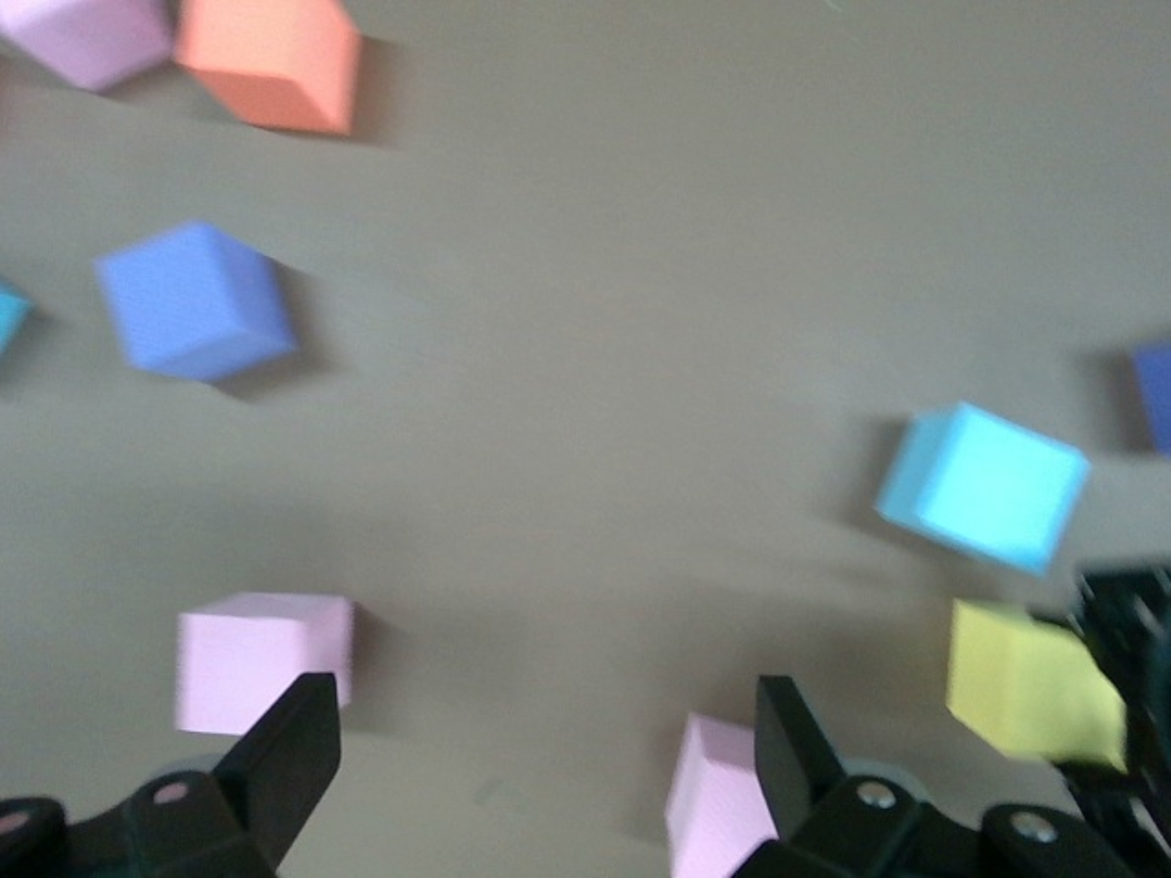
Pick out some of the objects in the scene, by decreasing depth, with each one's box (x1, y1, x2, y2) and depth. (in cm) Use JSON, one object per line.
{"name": "blue cube", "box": [0, 284, 31, 351], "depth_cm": 42.5}
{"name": "orange cube", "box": [176, 0, 360, 134], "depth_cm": 35.8}
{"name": "blue cube", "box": [95, 221, 296, 382], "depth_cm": 35.7}
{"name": "pink cube", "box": [176, 593, 353, 735], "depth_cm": 35.1}
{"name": "blue cube", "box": [876, 402, 1089, 574], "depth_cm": 32.9}
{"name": "pink cube", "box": [666, 715, 778, 878], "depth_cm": 32.8}

